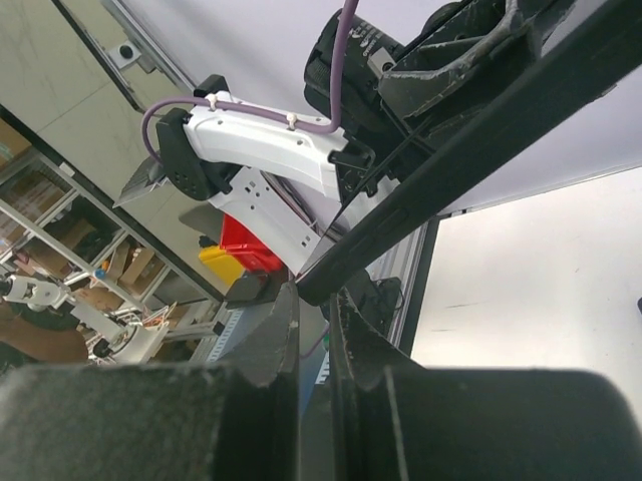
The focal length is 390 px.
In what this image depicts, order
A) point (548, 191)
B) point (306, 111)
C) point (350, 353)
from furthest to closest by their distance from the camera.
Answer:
point (306, 111) > point (548, 191) > point (350, 353)

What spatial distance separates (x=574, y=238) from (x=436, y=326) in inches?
8.73

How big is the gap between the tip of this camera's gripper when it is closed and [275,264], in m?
0.80

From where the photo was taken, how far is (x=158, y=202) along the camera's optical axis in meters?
2.71

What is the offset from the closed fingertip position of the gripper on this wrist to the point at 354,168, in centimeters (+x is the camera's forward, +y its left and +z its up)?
(16.3, -2.7, 7.9)

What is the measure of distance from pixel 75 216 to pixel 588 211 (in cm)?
278.2

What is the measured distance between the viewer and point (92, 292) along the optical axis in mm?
2580

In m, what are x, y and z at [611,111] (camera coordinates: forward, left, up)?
(0.584, -0.436, 0.202)

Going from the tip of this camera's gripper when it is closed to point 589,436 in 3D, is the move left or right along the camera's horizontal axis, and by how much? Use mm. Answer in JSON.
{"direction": "right", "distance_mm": 22}

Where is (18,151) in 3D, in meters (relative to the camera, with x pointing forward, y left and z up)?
(2.239, 1.754, 0.542)

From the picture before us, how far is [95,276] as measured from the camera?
8.153 ft

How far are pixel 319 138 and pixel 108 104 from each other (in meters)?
2.75

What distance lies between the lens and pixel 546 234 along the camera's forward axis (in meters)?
0.57

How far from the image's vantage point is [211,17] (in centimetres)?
68.7

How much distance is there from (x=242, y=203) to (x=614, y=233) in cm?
47.6

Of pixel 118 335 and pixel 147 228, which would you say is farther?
pixel 147 228

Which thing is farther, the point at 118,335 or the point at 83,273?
the point at 83,273

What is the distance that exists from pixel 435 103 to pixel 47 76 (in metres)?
2.98

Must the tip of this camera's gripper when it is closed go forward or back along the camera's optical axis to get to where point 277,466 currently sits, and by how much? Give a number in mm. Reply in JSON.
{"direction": "back", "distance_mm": 88}

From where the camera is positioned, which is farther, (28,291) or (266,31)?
(28,291)

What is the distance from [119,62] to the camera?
74.2 centimetres

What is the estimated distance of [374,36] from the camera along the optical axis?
254 millimetres

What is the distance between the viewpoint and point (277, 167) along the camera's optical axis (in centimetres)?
37.3

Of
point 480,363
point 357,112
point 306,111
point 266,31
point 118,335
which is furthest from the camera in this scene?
point 118,335

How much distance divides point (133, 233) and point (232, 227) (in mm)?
1931

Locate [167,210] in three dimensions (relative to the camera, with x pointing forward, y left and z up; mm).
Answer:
(2748, 1091, 244)

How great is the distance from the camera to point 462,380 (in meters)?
0.03
